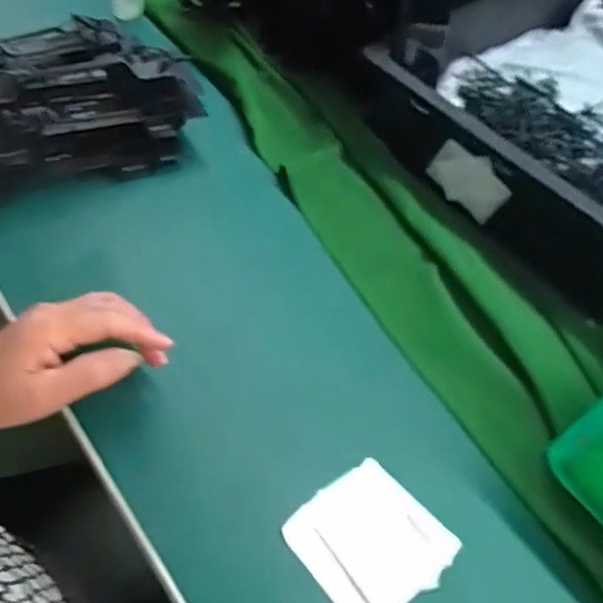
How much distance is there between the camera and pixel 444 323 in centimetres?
48.3

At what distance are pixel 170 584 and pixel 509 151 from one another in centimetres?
39.6

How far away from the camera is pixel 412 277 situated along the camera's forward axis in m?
0.496

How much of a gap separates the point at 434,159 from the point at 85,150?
30.5cm

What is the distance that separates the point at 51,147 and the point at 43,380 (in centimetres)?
21.9

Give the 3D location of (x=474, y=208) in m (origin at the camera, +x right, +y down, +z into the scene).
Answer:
(0.145, -0.082, 0.520)

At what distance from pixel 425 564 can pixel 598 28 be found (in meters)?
0.687

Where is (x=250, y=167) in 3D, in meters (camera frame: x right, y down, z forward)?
(-0.049, -0.125, 0.520)

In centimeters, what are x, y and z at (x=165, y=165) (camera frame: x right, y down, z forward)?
(-12.3, -12.3, 49.1)

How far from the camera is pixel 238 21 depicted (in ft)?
1.944

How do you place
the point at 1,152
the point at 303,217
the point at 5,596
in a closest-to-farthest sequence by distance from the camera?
the point at 5,596 < the point at 1,152 < the point at 303,217

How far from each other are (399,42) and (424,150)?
10.0 centimetres

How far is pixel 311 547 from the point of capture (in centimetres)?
35.4

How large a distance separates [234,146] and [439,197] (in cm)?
19.6

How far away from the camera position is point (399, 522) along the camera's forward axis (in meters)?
0.373

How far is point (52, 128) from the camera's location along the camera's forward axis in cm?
42.6

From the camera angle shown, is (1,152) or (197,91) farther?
(197,91)

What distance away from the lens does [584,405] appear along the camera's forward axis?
43.1 centimetres

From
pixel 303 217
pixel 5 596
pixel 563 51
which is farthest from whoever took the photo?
pixel 563 51

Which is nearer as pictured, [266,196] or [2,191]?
[2,191]

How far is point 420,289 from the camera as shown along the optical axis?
492mm

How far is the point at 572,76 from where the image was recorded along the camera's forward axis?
72.0 cm

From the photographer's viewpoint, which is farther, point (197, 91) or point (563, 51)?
point (563, 51)
